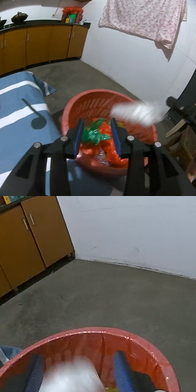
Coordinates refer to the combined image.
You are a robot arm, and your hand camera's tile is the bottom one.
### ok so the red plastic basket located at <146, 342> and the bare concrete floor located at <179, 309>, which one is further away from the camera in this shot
The bare concrete floor.

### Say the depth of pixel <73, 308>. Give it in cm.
Around 134.0 cm.

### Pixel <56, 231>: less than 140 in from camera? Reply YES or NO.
YES.

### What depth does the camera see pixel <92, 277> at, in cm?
Around 165.3 cm.

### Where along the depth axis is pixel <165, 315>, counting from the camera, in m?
Around 1.044 m.

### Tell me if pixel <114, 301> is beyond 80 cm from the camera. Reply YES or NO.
YES.

